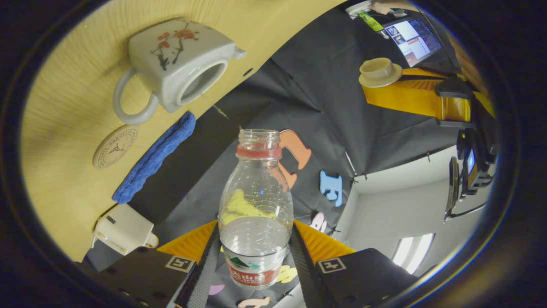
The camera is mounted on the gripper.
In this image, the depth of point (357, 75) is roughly 826 millimetres.
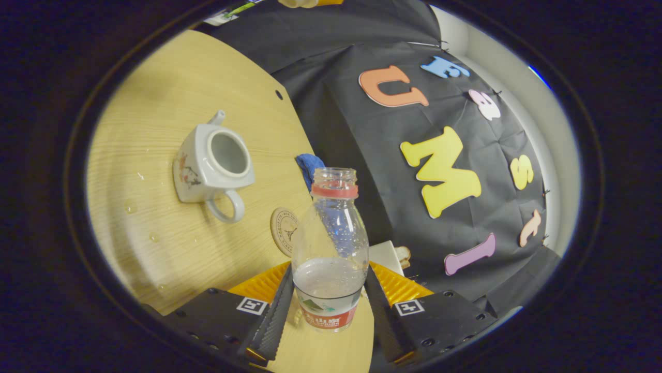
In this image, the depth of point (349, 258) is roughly 105 millimetres.
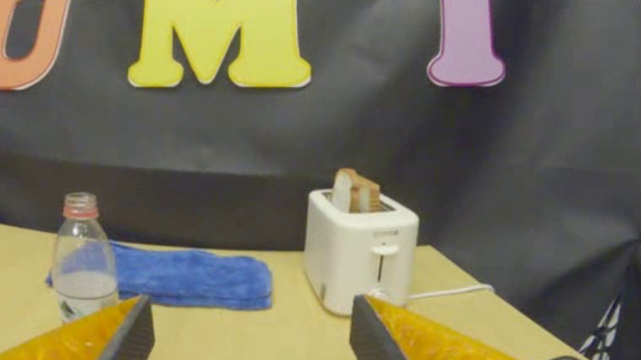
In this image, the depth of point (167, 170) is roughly 726 millimetres.
